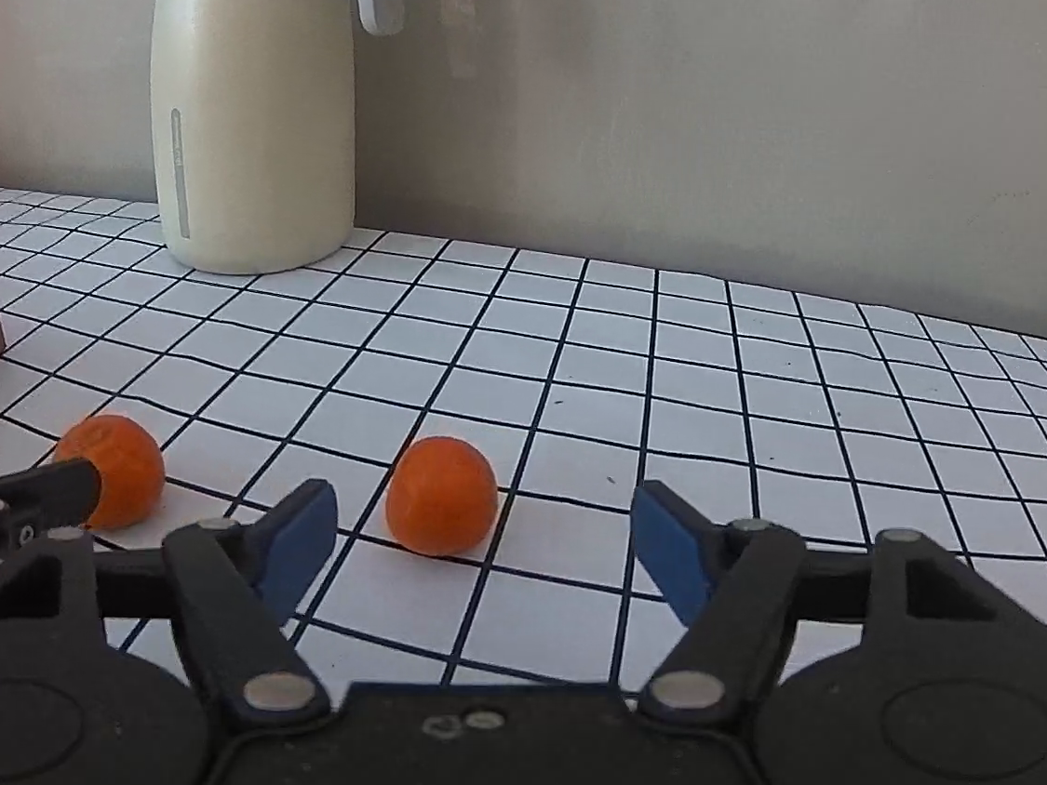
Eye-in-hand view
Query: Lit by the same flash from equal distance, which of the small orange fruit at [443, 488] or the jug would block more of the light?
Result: the jug
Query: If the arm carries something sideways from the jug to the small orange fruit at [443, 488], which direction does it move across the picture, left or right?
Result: right
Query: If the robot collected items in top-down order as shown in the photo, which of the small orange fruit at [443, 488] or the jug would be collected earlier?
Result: the jug
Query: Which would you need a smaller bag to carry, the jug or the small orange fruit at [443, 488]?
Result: the small orange fruit
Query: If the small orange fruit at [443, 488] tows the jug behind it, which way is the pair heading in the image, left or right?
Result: right
